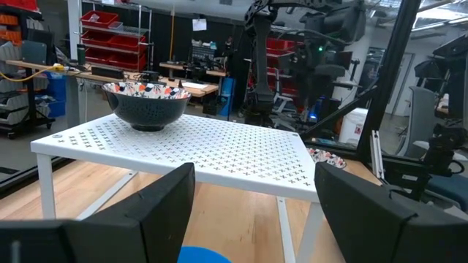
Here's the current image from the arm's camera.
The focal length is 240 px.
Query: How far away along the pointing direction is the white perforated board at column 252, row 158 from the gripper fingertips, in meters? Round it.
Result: approximately 0.17m
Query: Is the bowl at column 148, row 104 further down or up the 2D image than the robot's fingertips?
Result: up
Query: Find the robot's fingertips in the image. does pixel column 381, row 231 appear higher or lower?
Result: lower
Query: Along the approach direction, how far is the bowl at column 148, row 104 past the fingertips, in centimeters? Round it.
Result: approximately 19cm
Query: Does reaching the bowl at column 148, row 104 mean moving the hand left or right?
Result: left
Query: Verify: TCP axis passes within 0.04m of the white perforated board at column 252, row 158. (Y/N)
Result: N
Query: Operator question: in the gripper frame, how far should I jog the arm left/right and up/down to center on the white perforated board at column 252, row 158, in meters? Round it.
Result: 0.01m right / 0.07m down
